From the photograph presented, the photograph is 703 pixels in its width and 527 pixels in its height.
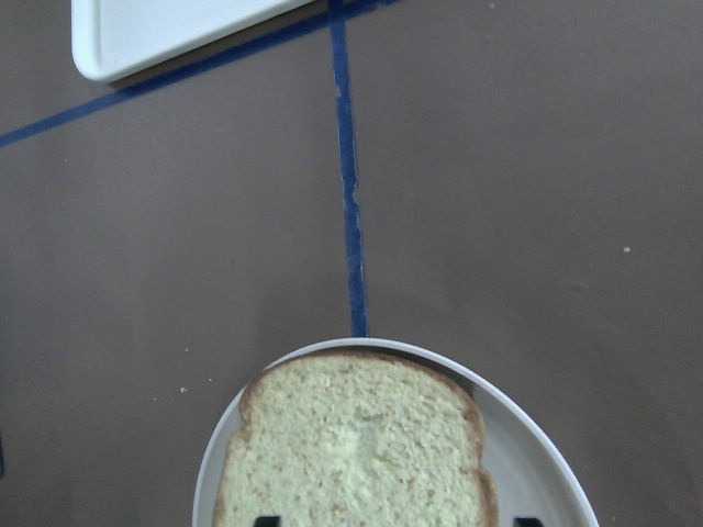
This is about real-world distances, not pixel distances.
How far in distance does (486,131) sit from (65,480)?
1.172ft

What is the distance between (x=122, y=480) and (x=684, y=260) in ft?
1.12

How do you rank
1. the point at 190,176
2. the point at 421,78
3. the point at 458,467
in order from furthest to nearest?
the point at 190,176
the point at 421,78
the point at 458,467

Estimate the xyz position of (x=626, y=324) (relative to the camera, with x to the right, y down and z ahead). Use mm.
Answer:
(116, 26, 215)

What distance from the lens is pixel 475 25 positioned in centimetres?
25.2

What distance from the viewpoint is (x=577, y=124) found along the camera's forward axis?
9.01 inches

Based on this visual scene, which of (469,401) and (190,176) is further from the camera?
(190,176)

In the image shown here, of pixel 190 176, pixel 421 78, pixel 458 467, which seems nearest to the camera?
pixel 458 467

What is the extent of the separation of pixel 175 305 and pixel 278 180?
105 mm

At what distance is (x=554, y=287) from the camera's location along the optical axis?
0.746ft

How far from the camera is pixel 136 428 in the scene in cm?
32.7

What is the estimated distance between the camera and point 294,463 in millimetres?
213

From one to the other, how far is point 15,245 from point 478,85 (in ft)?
1.19

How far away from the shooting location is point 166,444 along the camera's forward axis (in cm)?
31.5

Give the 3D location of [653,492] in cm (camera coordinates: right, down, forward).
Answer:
(12.2, 9.4, 20.6)

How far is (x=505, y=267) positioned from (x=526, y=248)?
0.01 m

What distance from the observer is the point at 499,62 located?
246mm

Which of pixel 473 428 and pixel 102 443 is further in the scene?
pixel 102 443

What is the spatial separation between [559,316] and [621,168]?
7.0 cm

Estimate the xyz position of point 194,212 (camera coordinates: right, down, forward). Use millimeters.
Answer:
(-99, -31, 320)

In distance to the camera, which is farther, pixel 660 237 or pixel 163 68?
pixel 163 68

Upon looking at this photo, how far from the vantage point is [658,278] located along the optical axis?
21.1 cm

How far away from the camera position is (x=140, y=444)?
325mm
